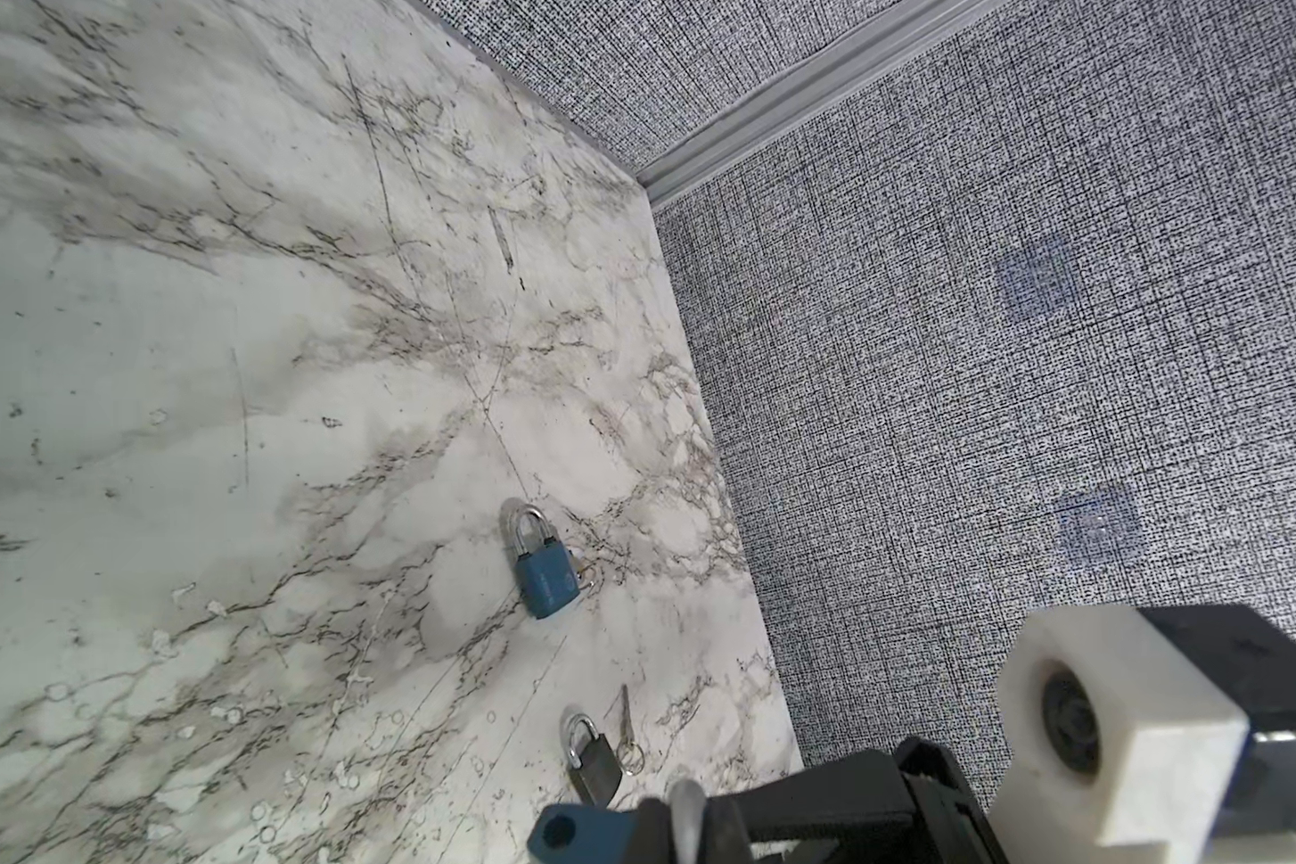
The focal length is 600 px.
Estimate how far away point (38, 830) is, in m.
0.164
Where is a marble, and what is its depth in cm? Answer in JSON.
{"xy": [235, 293], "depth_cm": 25.0}
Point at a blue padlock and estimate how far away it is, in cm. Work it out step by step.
Position in the image: (545, 572)
Edge pixels: (523, 506), (557, 611)
Size in pixels = sqrt((557 - 523)^2 + (611 - 506)^2) = 110 px
True size: about 6.3 cm
Depth = focal length * true size / size in pixels = 600 * 6.3 / 110 = 34.4 cm
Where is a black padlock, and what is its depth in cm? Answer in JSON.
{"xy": [593, 765], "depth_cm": 34.7}
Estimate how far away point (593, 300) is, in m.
0.516
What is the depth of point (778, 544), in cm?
72.0
